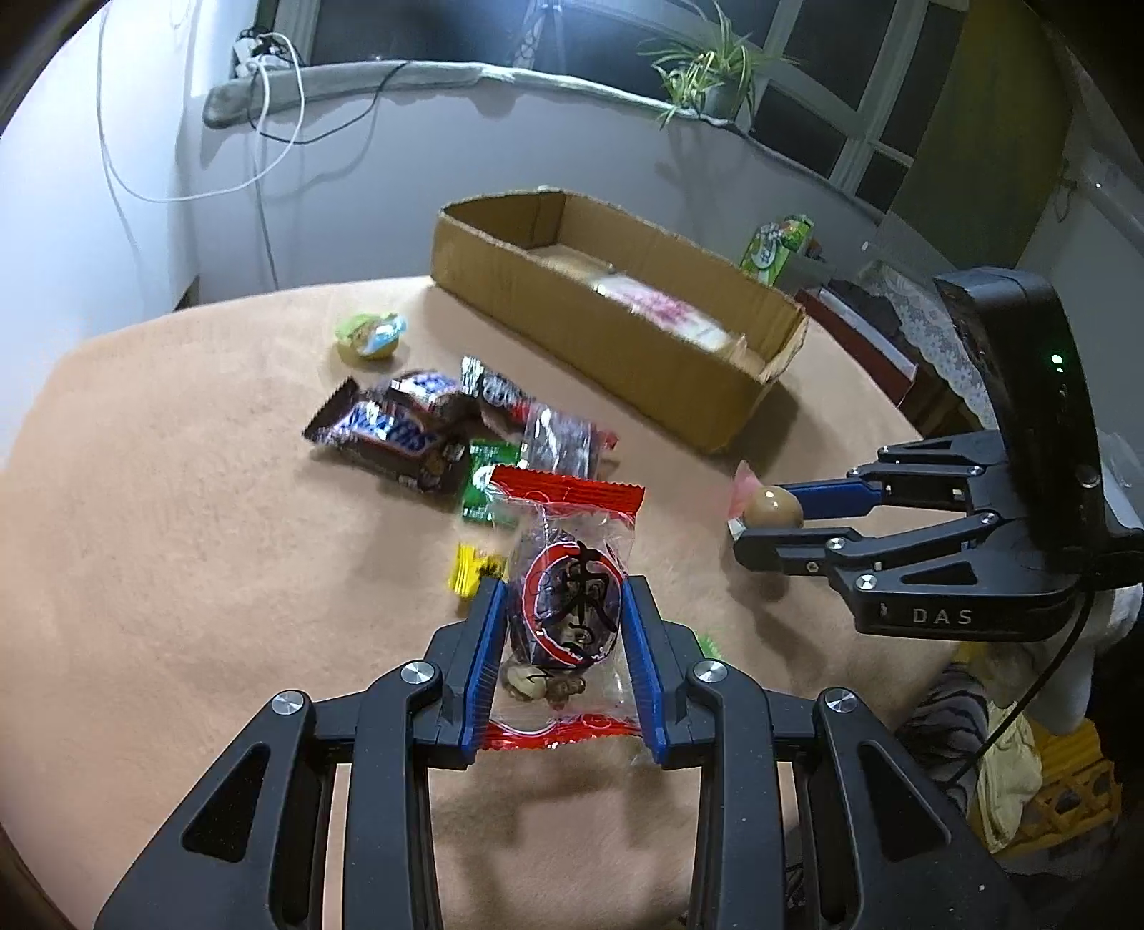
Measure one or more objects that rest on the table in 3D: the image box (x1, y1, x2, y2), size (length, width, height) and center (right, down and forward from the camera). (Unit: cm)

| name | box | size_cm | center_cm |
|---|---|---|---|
| brown candy wrapper | [378, 369, 480, 426] | [3.9, 2.5, 4.3] | [-6.3, -2.3, 19.3] |
| brown candy wrapper | [302, 378, 469, 494] | [8.2, 3.5, 3.8] | [-8.3, -1.9, 18.6] |

